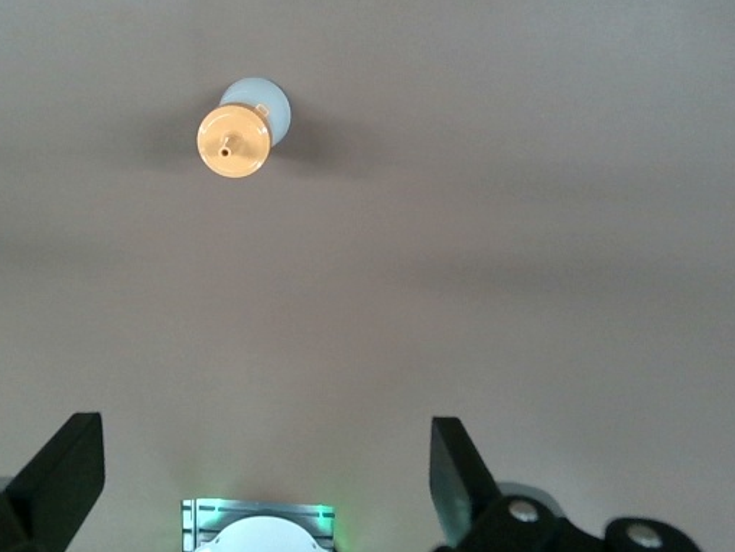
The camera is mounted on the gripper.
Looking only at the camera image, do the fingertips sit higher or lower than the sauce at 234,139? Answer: lower
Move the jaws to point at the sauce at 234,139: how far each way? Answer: 4.0 cm to the left, 9.3 cm up
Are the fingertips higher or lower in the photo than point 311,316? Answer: lower
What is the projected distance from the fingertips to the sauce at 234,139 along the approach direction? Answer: approximately 25.0 cm
